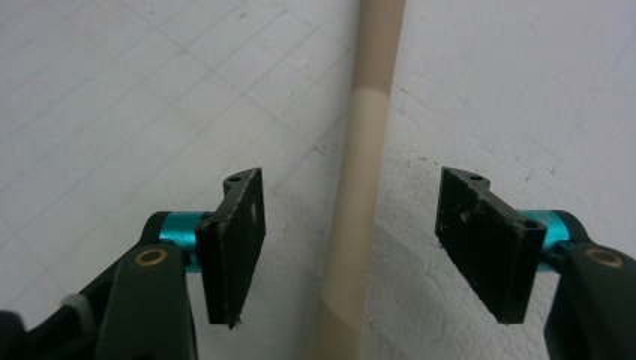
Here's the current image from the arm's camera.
quick q: the spot at (144, 212) under 5.1 cm from the cam? Answer: No.
the depth at the spot at (344, 216)? Measure in centimeters. Leave out the unit. Answer: 11.3
Looking at this photo, is the spot at (126, 201) or the spot at (149, 81) farther from where the picture was taken? Answer: spot at (149, 81)
Give the depth of the spot at (201, 75) relative to the camera. Measure in centimeters. Leave out the unit. Answer: 14.1
camera distance: the spot at (468, 276) less than the spot at (311, 105)? Answer: Yes.
